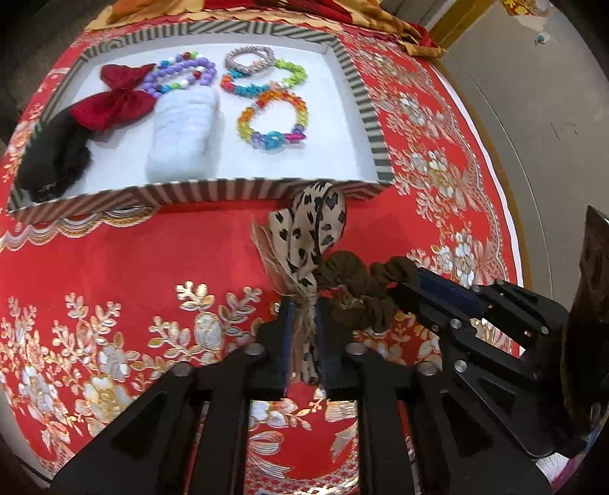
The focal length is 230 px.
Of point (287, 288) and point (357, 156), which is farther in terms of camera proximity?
point (357, 156)

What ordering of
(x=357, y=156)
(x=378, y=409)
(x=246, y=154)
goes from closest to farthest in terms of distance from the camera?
(x=378, y=409) < (x=246, y=154) < (x=357, y=156)

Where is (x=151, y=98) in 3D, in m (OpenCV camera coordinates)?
(-0.131, -0.132, 0.142)

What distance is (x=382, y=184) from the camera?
15.8 centimetres

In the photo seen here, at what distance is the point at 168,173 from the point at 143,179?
1.68 inches

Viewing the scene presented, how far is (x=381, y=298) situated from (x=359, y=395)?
8.4 cm

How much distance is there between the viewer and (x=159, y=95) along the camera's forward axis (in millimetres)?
149

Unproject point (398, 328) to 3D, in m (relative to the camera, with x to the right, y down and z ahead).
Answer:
(0.084, 0.068, 0.182)

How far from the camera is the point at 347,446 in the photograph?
0.477 ft

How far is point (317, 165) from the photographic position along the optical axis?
18.6cm

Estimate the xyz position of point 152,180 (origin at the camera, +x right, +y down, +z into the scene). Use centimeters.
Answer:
(-9.6, -4.5, 12.5)

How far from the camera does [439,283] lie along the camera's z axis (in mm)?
136

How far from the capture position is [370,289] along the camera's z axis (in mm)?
138

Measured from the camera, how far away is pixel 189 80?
16.3cm

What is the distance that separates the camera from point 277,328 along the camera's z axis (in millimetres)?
94

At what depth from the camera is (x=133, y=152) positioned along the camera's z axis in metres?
0.14

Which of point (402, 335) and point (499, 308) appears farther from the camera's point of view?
point (402, 335)

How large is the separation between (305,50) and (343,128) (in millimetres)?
144

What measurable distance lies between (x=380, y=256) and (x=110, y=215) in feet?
0.72

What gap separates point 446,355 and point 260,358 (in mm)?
89

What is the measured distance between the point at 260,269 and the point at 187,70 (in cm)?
22.1

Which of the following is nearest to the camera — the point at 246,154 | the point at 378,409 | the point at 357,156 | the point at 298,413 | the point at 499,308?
the point at 378,409
